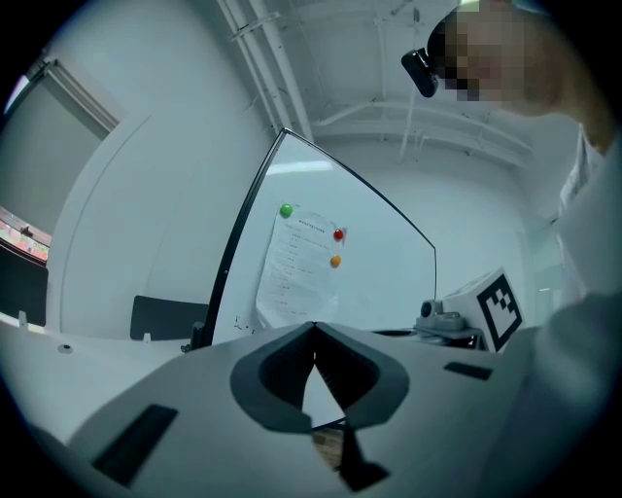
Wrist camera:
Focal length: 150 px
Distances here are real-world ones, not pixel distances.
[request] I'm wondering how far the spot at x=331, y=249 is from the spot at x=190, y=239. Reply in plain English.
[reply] It's about 34.9 in.
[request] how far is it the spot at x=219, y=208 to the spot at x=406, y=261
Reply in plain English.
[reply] 48.2 in
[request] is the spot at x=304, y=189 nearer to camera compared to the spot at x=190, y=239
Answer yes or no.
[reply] Yes
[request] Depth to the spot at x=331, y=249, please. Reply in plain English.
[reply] About 15.6 in from the camera.
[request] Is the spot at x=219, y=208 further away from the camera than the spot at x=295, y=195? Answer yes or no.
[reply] Yes
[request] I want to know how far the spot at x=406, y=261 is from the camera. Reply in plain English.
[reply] Depth: 24.3 in.
